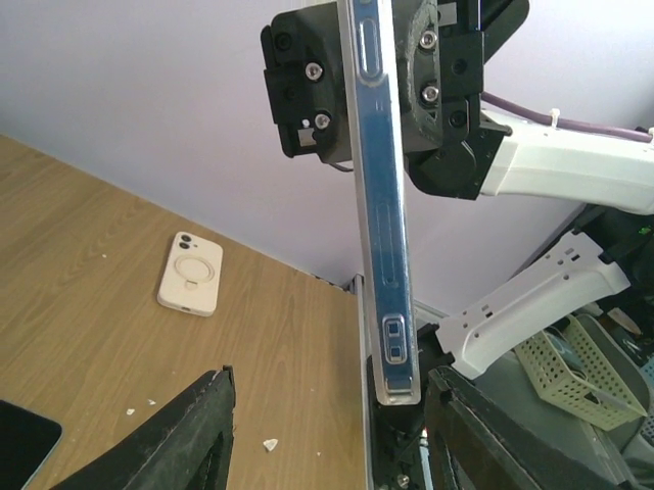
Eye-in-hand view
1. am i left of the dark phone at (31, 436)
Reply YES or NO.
NO.
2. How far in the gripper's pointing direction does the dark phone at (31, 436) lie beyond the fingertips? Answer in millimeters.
159
